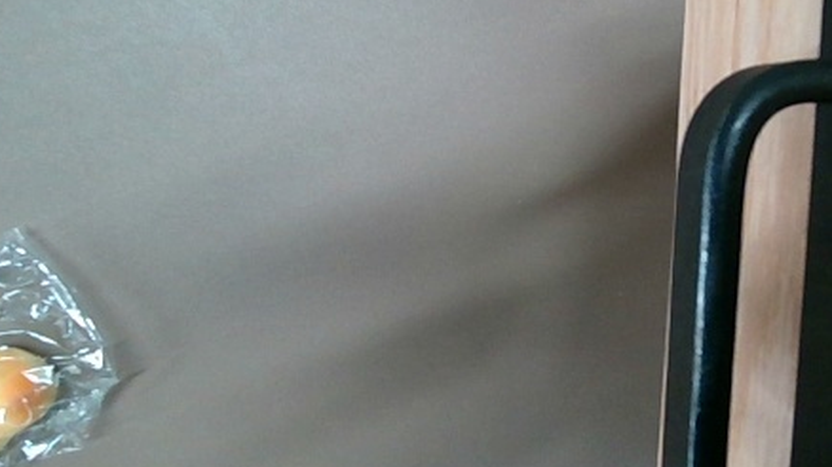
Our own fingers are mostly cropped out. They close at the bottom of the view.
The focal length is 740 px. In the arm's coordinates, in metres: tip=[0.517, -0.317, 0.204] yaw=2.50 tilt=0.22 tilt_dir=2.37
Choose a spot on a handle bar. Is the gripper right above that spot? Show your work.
Handle bar: at (699, 317)
Going straight down, the gripper lands at: (407, 247)
Gap right in the image: about 0.032 m
Gap up in the image: about 0.043 m, ignoring height (the point only appears below the landing spot because of the viewpoint)
Image right, in the arm's axes = (cos(yaw), sin(yaw)) = (cos(2.50), sin(2.50)) = (-0.801, 0.598)
Image up, in the arm's axes = (-sin(yaw), cos(yaw)) = (-0.598, -0.801)
Move = gap right * image right + gap up * image up = 0.032 * (-0.801, 0.598) + 0.043 * (-0.598, -0.801) = (-0.051, -0.015) m
New position = tip + move = (0.517, -0.317) + (-0.051, -0.015) = (0.466, -0.332) m
Distance to move = sqrt((-0.051)^2 + (-0.015)^2) = 0.053 m
Lined up (within 0.02 m)? 0.053 >= 0.02, so no
